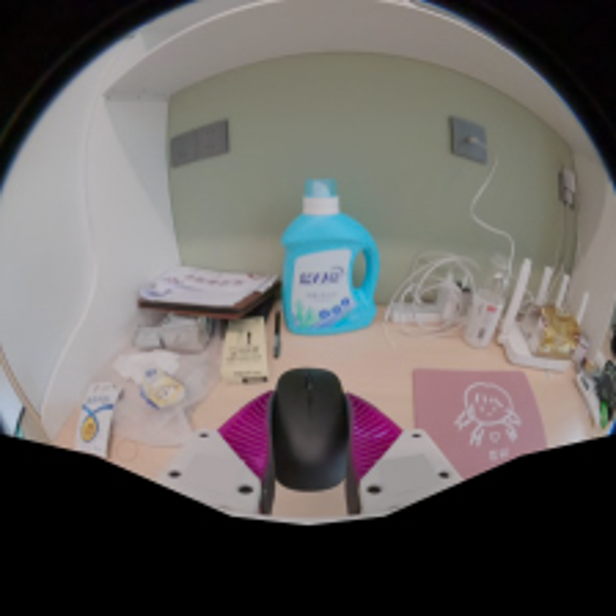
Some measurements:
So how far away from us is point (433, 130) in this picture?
32.5 centimetres
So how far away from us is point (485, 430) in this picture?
23.6 centimetres
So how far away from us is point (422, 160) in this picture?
36.8 centimetres
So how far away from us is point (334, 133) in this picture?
37.7 centimetres
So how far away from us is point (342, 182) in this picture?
42.9 centimetres
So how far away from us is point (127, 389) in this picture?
30.7 centimetres
